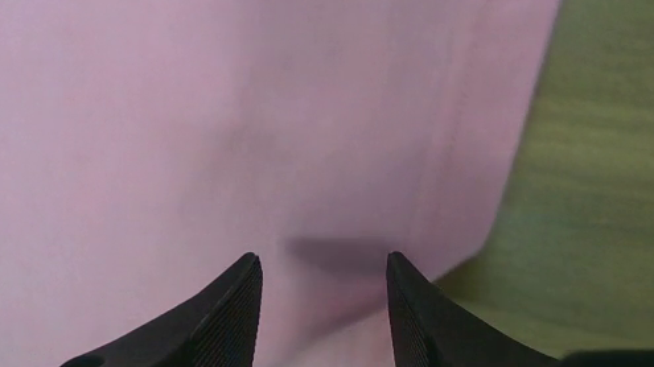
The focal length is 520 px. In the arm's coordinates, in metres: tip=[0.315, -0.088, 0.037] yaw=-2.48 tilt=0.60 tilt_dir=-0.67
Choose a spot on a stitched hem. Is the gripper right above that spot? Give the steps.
Stitched hem: at (478, 128)
Spot straight below the gripper: (333, 240)
Error right in the image ≈ 0.042 m
Error up in the image ≈ 0.037 m
Image right, in the arm's axes = (cos(yaw), sin(yaw)) = (cos(-2.48), sin(-2.48)) = (-0.789, -0.614)
Image up, in the arm's axes = (-sin(yaw), cos(yaw)) = (0.614, -0.789)
Move = error right · image right + error up · image up = 0.042 · (-0.789, -0.614) + 0.037 · (0.614, -0.789) = (-0.010, -0.055) m
Goal = tip + move = (0.315, -0.088) + (-0.010, -0.055) = (0.305, -0.143) m
Distance to move = √((-0.010)² + (-0.055)²) = 0.056 m
Lined up (within 0.02 m)? 0.056 ≥ 0.02, so no
